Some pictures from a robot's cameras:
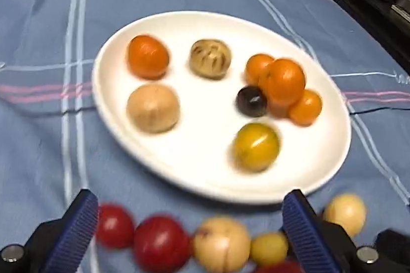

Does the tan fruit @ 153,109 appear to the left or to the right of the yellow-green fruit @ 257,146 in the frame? left
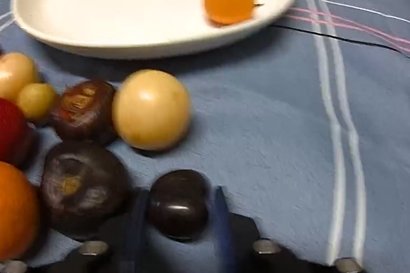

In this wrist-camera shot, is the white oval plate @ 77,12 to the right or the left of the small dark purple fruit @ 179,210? left
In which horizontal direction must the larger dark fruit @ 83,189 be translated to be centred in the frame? right
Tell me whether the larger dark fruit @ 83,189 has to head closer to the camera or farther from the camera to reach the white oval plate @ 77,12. farther
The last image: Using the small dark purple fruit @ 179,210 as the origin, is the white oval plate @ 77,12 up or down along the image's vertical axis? up
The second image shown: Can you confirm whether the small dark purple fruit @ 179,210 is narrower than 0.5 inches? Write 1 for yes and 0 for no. 0
